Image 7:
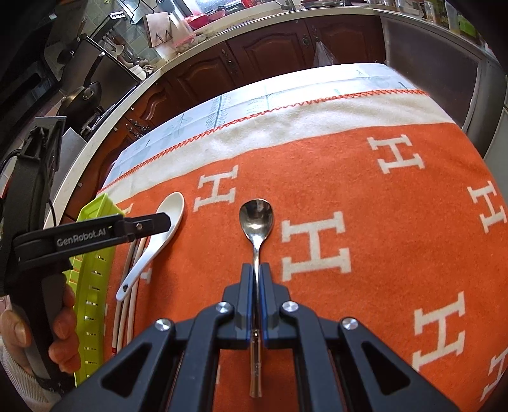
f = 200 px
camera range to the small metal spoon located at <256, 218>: 5.8 in
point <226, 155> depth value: 8.1 in
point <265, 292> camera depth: 3.6 in
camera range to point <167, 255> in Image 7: 6.7 in
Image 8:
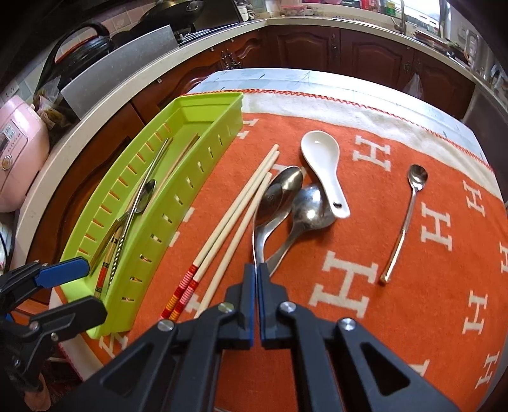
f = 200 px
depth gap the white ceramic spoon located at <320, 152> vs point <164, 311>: 1.7 in
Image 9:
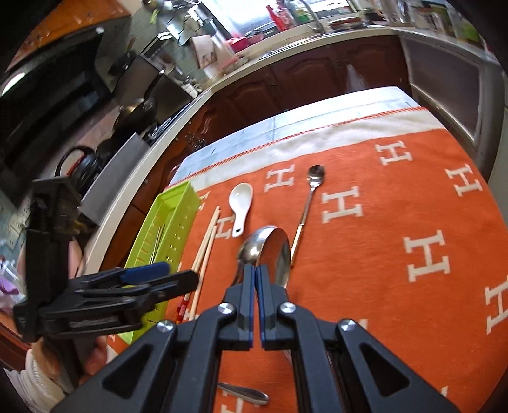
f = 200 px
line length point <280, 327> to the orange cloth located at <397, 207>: 7.1 in
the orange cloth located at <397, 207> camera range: 6.6 in
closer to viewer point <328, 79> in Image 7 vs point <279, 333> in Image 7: Point <279, 333> in Image 7
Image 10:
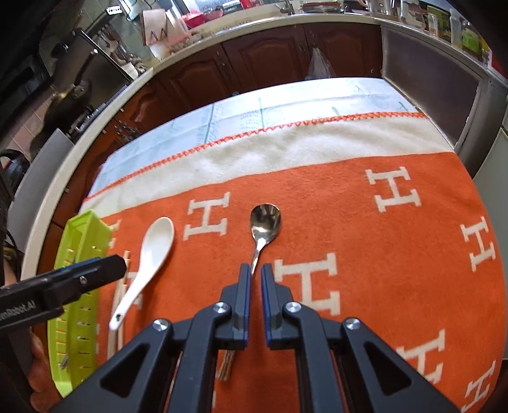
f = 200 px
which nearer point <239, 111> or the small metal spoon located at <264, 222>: The small metal spoon located at <264, 222>
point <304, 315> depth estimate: 2.9 in
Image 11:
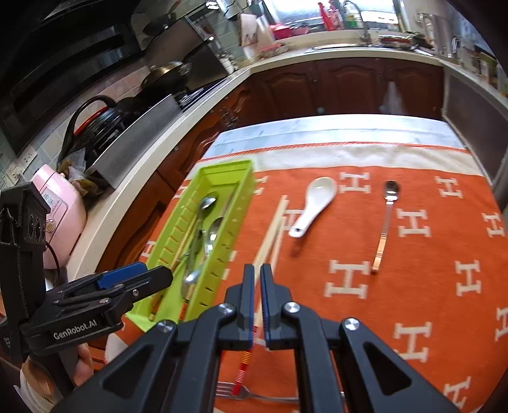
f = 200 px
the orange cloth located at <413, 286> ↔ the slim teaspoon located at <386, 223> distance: 3.5 in
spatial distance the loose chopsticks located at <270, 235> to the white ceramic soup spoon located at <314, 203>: 3.0 in
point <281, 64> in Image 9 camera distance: 29.2 in
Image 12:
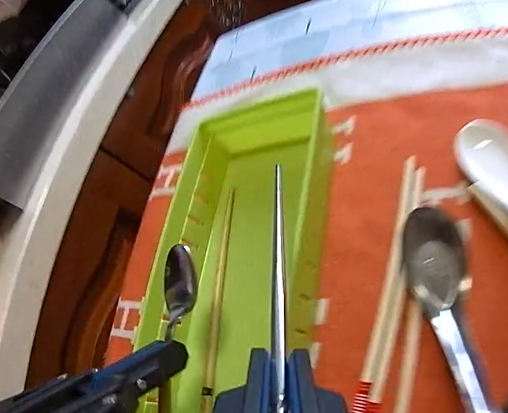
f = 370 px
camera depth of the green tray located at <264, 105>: 11.3 in
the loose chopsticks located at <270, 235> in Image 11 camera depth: 10.3 in
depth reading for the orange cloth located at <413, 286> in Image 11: 6.0 in
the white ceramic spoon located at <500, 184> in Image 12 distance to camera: 7.3 in
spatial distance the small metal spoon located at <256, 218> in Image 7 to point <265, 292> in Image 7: 2.7 in
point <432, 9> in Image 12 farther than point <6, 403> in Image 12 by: 6.3 in
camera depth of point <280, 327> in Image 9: 2.8 in
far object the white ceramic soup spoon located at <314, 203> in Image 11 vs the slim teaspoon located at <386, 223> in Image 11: The white ceramic soup spoon
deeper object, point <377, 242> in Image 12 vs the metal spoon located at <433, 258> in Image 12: Point <377, 242> in Image 12
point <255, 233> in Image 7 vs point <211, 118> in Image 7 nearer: Point <255, 233> in Image 7
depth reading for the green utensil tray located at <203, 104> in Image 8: 9.2 in
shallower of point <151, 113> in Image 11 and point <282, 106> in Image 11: Point <151, 113> in Image 11
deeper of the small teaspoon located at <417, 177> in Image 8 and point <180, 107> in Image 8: Point <180, 107> in Image 8
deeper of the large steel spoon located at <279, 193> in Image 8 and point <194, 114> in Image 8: Point <194, 114> in Image 8
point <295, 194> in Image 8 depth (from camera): 6.2 in
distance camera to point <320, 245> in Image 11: 9.0 in
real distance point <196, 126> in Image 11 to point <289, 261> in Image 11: 21.3 in
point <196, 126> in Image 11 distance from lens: 22.3 in
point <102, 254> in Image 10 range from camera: 7.8 in
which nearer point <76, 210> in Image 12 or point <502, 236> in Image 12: Point <502, 236> in Image 12
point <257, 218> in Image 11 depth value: 11.5 in
